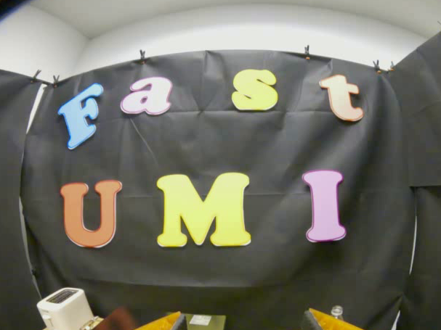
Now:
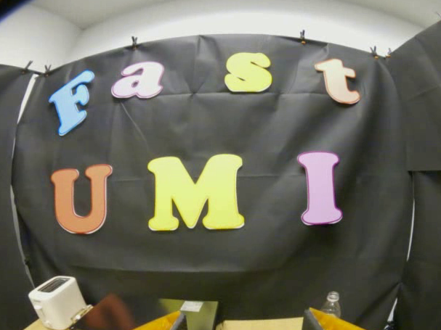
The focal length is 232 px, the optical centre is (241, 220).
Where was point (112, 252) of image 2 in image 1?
[121, 266]
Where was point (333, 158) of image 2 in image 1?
[337, 176]
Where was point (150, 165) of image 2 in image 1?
[158, 182]
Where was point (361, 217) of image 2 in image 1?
[364, 233]
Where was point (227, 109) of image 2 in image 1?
[234, 127]
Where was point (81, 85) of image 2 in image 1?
[90, 99]
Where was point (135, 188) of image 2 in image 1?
[144, 205]
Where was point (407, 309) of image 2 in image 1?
[410, 321]
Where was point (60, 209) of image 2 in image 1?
[69, 222]
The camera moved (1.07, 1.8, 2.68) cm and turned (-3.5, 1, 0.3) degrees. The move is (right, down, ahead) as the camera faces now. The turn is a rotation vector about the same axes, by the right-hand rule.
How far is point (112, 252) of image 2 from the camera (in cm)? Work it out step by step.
In image 1: (121, 266)
Lens distortion: too large to triangulate
Estimated depth ≈ 81.3 cm
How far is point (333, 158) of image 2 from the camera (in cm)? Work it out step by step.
In image 1: (337, 176)
Lens distortion: too large to triangulate
Estimated depth ≈ 82.1 cm
